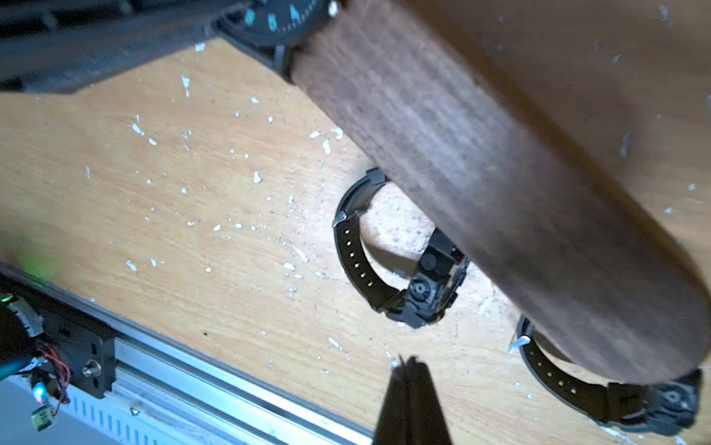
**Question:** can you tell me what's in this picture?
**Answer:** it's a close view of a light wooden surface scattered with small pale flecks, with black-strapped watches, a long dark brown rounded piece across the top right, and some metal rail and wiring at the lower left.

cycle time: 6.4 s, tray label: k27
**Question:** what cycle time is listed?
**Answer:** 6.4 s

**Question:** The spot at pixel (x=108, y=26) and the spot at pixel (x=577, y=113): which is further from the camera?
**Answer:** the spot at pixel (x=577, y=113)

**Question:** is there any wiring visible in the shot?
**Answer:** yes, there are some wires at the lower left.

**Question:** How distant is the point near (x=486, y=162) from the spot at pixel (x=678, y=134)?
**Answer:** 11.8 centimeters

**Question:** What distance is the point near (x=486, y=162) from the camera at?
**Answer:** 10.1 centimeters

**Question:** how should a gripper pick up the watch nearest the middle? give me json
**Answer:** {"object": "black watch near the middle", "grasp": "pinch the exposed strap gently", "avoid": "pressing on the watch face or buttons", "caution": "keep clear of the brown piece right beside it"}

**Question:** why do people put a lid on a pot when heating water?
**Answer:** it traps heat so the water boils faster.

